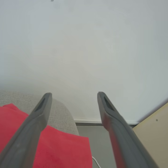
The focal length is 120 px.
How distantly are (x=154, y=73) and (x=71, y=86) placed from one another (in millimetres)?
378

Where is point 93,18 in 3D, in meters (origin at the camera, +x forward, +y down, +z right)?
(0.309, -0.171, 0.024)

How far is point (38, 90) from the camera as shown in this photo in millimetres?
393

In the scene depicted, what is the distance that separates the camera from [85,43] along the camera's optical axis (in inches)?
13.44

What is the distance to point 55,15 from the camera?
0.28m

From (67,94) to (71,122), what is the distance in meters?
0.13

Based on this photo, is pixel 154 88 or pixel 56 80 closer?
pixel 56 80

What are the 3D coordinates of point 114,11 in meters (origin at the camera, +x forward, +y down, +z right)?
(0.313, -0.189, 0.080)

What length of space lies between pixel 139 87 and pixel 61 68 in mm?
390

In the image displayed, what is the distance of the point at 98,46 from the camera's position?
14.12 inches

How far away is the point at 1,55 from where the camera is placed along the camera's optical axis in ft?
0.98

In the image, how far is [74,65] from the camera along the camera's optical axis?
37.5cm

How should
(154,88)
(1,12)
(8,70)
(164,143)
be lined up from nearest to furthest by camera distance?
(1,12)
(8,70)
(154,88)
(164,143)

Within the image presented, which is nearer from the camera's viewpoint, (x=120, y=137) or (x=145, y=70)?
(x=120, y=137)

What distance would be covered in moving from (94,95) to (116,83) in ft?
0.33

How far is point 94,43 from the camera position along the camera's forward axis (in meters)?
0.35

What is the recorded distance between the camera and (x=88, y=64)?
38.6 centimetres

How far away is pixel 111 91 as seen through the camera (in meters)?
0.49

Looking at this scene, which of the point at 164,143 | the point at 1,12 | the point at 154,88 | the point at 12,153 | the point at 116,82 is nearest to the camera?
the point at 12,153

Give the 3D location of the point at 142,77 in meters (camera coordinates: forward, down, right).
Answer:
(0.504, -0.029, 0.255)

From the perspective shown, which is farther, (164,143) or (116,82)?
(164,143)

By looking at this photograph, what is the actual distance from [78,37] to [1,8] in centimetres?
18.8

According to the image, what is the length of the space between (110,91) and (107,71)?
0.11m
